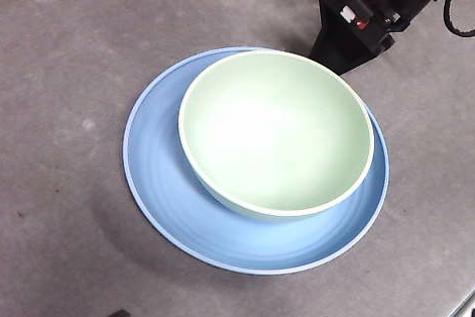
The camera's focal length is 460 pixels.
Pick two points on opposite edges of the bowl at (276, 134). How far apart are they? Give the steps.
Actual size ≈ 14.2 cm
Edge pixels: (180, 134), (372, 134)
Size in the image = 372 - 180 = 192 px
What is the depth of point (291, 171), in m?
0.37
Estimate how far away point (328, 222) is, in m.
0.35
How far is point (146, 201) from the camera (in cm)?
32.6
